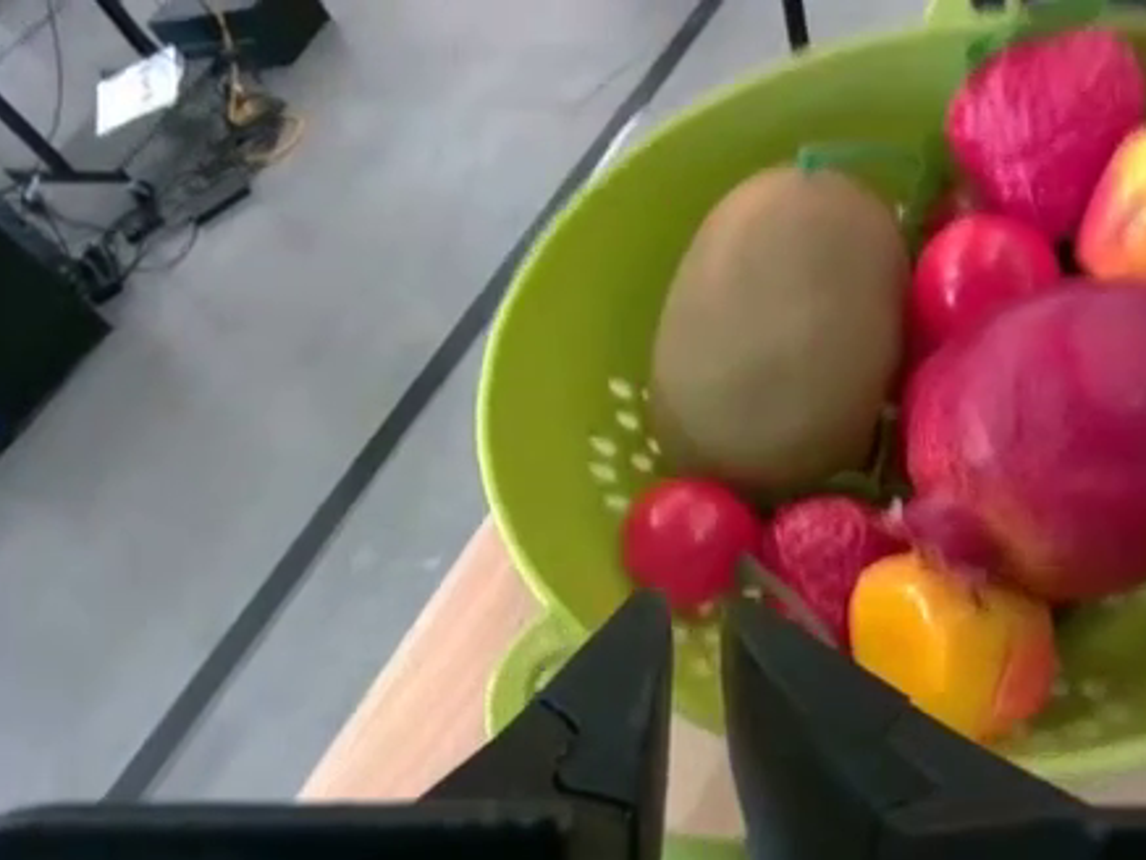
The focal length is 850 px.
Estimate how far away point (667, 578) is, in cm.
15.7
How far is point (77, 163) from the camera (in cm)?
266.7
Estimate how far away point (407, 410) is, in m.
1.786
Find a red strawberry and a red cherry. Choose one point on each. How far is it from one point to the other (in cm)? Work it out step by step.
Red strawberry: pixel (1047, 106), depth: about 14.1 cm
Red cherry: pixel (989, 266), depth: about 14.6 cm
Offset across the image: about 2.7 cm
Depth offset = 14.6 - 14.1 = 0.5 cm
Straight-line distance = sqrt(offset across the image^2 + depth offset^2) = sqrt(2.7^2 + 0.5^2) = 2.7 cm
